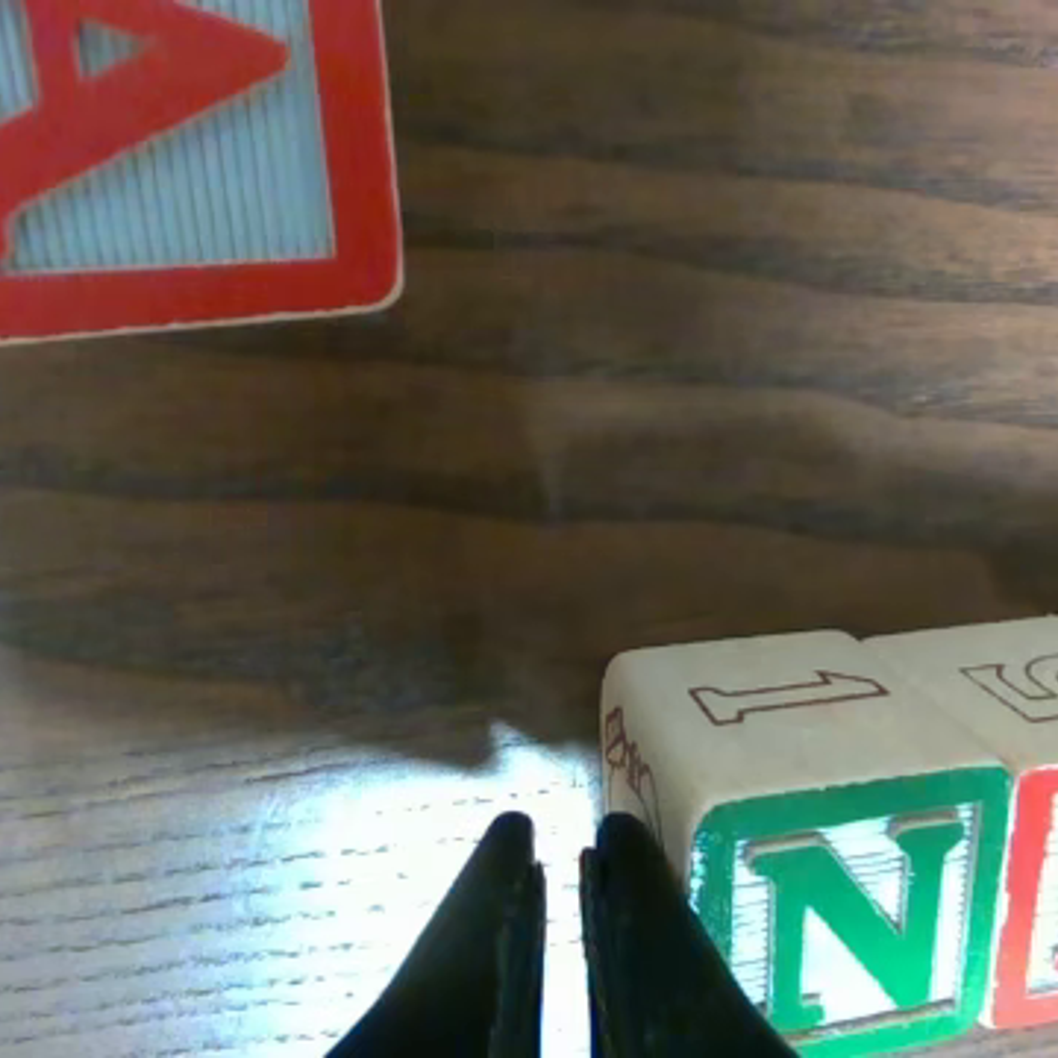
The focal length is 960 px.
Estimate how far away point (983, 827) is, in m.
0.08
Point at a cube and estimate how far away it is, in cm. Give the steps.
Position in the image: (815, 792)
Endpoints: (662, 843), (1003, 843)
Span in pixels = 1003 - 662 = 341 px
Real span ≈ 3.1 cm
Depth = focal length · real span / span in pixels = 960 · 3.1 / 341 = 8.7 cm
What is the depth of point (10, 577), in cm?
9.0
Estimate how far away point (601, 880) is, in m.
0.08
